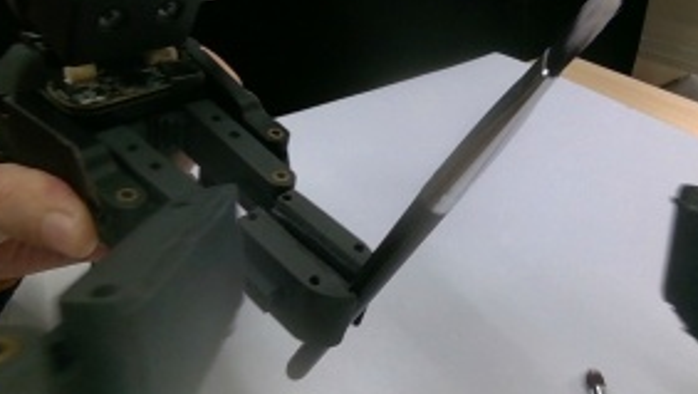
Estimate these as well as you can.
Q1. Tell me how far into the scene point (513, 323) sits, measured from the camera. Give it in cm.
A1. 28

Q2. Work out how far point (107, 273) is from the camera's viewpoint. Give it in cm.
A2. 7

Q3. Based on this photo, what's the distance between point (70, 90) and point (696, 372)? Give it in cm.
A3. 28

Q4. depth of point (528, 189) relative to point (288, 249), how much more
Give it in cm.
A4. 23

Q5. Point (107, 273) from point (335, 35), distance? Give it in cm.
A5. 81

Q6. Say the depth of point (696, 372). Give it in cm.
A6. 24

